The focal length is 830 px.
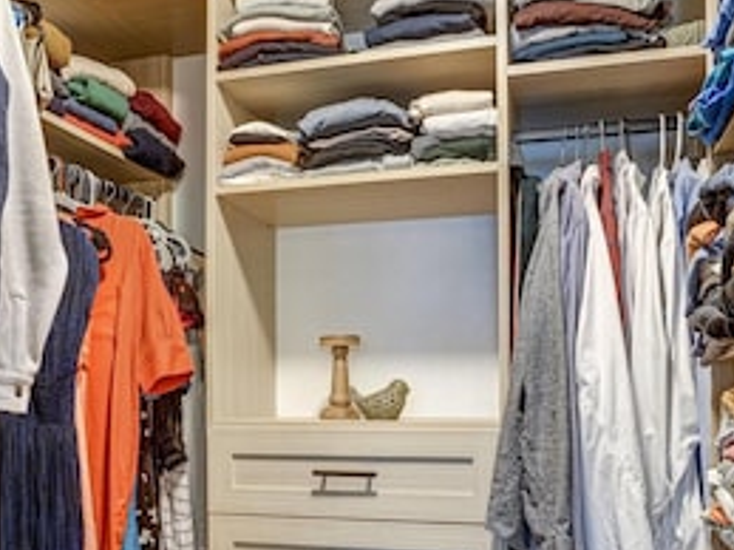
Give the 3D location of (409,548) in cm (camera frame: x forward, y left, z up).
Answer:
(171, -9, -58)

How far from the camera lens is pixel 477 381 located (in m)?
2.15

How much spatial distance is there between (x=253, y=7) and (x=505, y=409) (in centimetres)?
109

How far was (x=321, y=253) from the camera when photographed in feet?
7.49

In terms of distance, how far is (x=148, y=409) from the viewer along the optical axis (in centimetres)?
192

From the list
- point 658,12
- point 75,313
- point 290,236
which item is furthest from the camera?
point 290,236

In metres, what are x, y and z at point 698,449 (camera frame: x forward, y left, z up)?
(1.55, -0.60, -0.33)

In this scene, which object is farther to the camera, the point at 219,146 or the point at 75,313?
the point at 219,146

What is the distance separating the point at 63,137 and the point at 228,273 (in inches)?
18.7

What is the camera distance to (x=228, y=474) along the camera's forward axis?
1.85m

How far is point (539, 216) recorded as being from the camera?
6.03ft

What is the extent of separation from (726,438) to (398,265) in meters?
1.04

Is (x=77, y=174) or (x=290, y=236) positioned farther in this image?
(x=290, y=236)

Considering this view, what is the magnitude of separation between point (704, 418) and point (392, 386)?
0.73 metres

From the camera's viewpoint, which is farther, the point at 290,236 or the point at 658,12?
the point at 290,236

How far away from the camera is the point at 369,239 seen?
226 cm

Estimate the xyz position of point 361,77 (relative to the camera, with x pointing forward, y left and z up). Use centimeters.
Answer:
(207, 2, 45)

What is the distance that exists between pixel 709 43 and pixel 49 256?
114cm

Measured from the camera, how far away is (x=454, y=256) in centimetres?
220

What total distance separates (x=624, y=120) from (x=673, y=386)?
0.78 m

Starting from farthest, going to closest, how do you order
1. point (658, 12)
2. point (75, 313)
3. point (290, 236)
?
point (290, 236), point (658, 12), point (75, 313)

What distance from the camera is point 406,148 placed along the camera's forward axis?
198 cm

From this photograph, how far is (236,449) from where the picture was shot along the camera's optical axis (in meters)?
1.85
